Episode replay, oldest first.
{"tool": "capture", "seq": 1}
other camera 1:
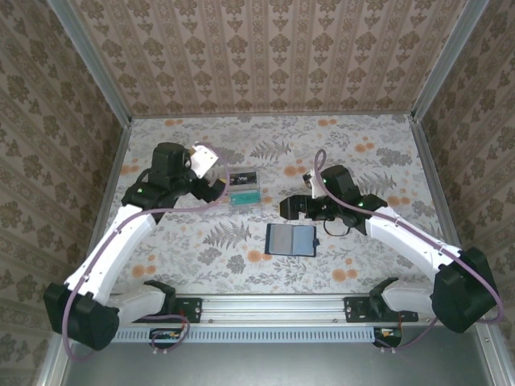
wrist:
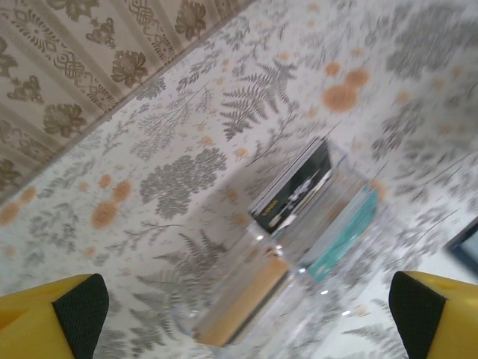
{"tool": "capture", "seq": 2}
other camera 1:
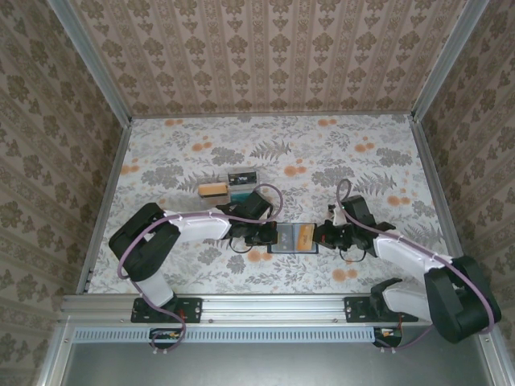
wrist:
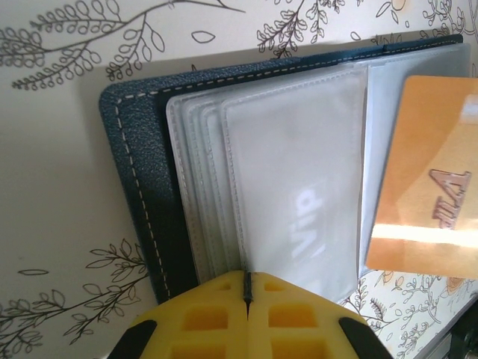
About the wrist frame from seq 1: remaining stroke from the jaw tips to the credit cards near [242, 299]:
9.6 cm
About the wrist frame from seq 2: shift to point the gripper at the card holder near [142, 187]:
2.6 cm left; 3.9 cm up
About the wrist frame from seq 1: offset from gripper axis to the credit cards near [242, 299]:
0.2 cm left; 11.4 cm down
